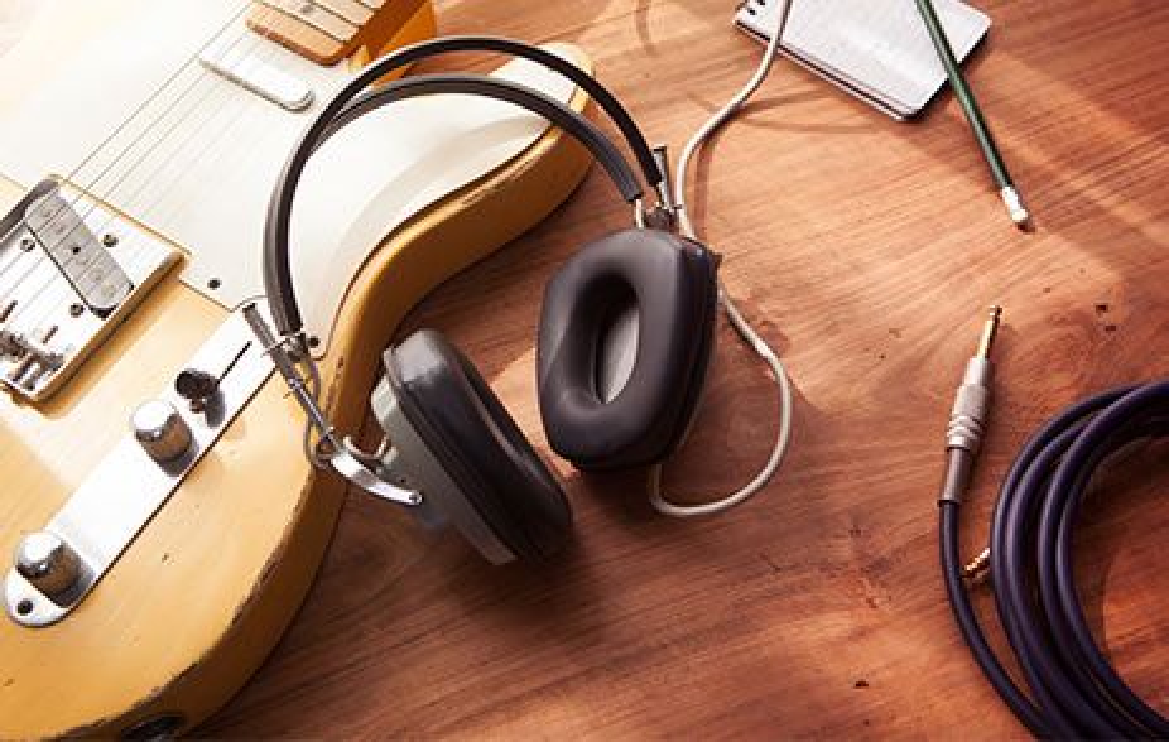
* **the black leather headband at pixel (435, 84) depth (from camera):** 824 mm
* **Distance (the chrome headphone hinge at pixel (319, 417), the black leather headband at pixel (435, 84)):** 162 mm
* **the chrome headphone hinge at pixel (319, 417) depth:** 754 mm
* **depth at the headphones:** 795 mm
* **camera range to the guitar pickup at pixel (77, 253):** 843 mm
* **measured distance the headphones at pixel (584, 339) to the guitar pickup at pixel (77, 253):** 230 mm
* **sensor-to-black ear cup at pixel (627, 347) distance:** 794 mm
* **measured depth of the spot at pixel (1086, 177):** 874 mm
